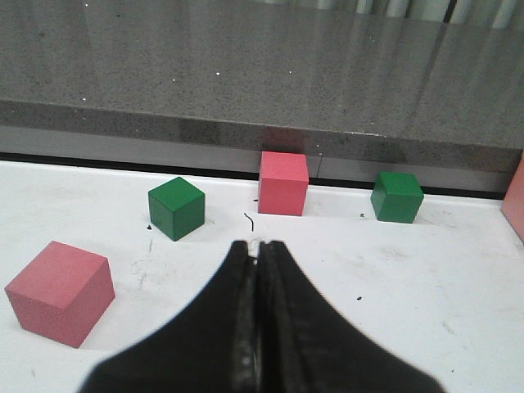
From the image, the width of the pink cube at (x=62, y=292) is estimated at 8.1 cm.
